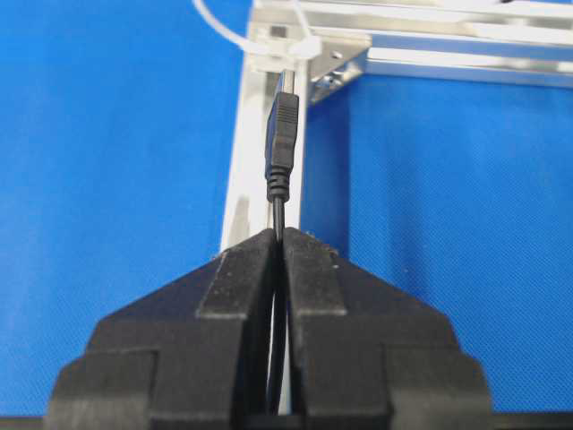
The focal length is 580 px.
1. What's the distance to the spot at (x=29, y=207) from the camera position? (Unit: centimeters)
26.5
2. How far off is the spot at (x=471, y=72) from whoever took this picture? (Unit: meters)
0.287
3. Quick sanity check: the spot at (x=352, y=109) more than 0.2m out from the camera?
Yes
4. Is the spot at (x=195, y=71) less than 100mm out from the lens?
No
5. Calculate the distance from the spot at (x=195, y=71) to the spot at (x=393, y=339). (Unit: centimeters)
25.8
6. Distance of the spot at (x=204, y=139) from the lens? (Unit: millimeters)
286
